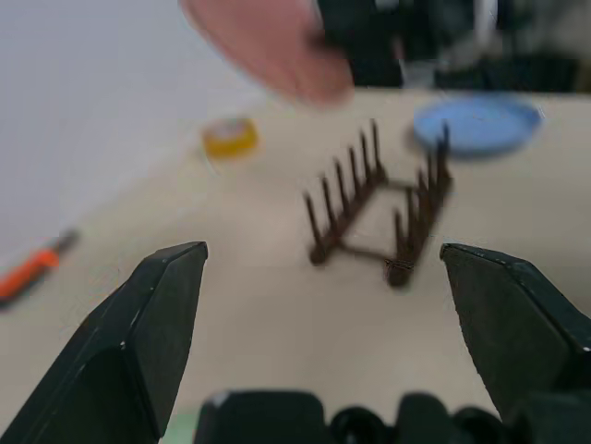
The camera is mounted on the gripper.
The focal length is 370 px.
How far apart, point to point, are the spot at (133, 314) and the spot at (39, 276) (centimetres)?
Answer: Approximately 60.4 centimetres
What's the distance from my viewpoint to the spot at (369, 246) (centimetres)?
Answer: Approximately 44.4 centimetres
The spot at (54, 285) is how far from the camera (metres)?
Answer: Approximately 0.527 metres
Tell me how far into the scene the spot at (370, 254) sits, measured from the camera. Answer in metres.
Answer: Approximately 0.433 metres
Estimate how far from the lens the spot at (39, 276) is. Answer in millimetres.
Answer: Approximately 545 millimetres
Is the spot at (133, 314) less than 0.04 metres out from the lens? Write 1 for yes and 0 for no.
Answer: 0
